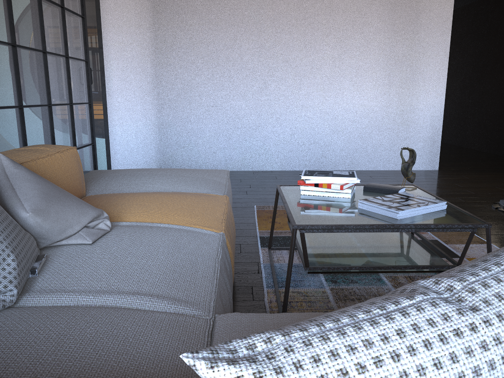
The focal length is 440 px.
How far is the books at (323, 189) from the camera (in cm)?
220.7
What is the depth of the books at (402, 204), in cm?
189.2
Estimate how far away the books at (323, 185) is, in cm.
218.1
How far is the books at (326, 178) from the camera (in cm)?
219.5
